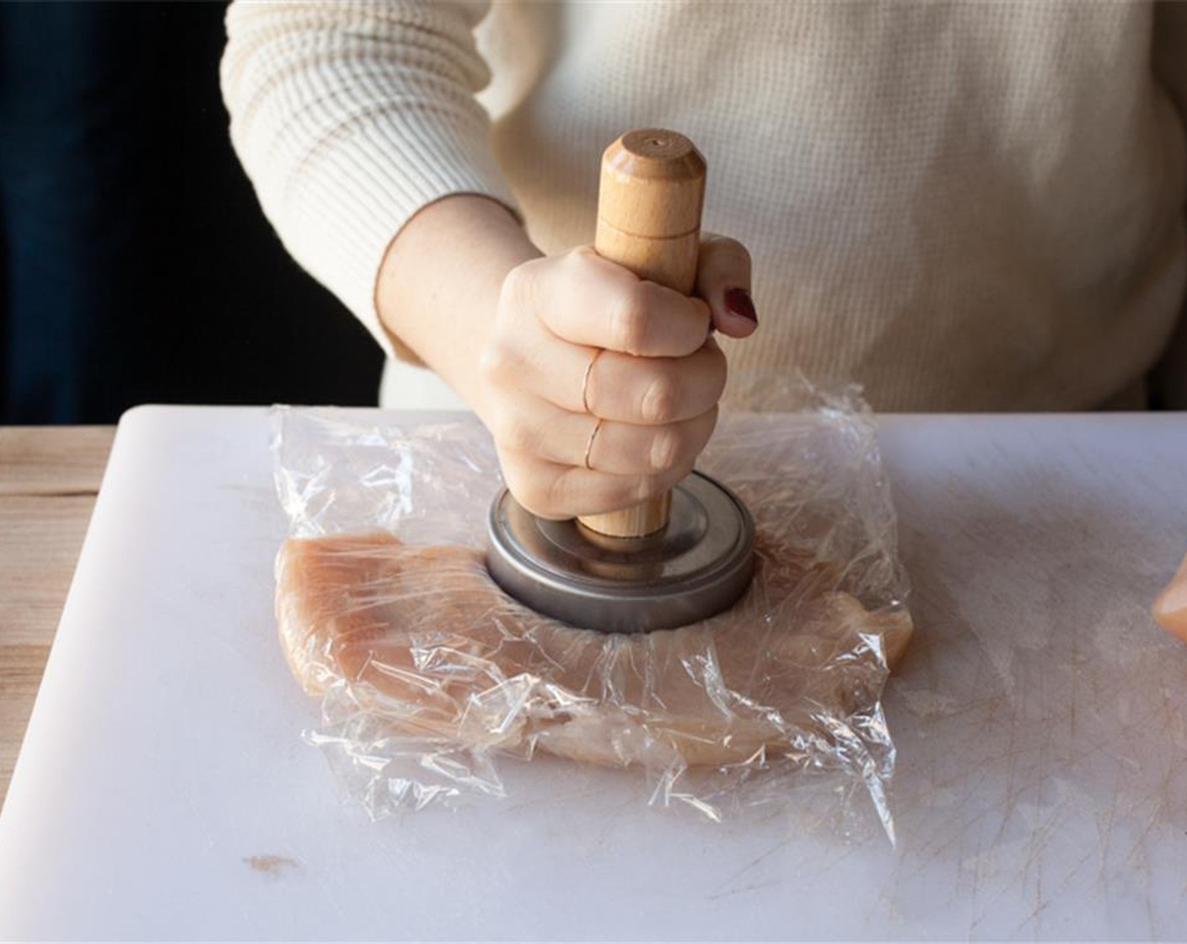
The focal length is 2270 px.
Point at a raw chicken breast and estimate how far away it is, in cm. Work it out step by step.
Location: (566, 673)
Opposite edges: (281, 630), (880, 686)
Size in pixels = √((880 − 281)² + (686 − 630)²) = 602 px
Actual size ≈ 18.6 cm
Depth = focal length × actual size ÷ size in pixels = 2270 × 18.6 ÷ 602 = 70.1 cm
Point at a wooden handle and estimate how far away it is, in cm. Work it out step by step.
Location: (651, 249)
Opposite edges: (633, 534), (657, 128)
Size in pixels = √((657 − 633)² + (534 − 128)²) = 407 px
Actual size ≈ 11.9 cm
Depth = focal length × actual size ÷ size in pixels = 2270 × 11.9 ÷ 407 = 66.4 cm
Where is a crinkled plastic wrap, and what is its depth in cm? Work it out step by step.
Location: (558, 680)
Opposite edges: (278, 600), (905, 642)
Size in pixels = √((905 − 278)² + (642 − 600)²) = 628 px
Actual size ≈ 19.6 cm
Depth = focal length × actual size ÷ size in pixels = 2270 × 19.6 ÷ 628 = 70.8 cm
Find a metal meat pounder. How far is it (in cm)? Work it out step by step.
Location: (668, 528)
Opposite edges: (619, 630), (661, 132)
Size in pixels = √((661 − 619)² + (630 − 132)²) = 500 px
Actual size ≈ 15.9 cm
Depth = focal length × actual size ÷ size in pixels = 2270 × 15.9 ÷ 500 = 72.2 cm
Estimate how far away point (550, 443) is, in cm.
70.6
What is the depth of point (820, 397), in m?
0.861
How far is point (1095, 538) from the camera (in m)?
0.792
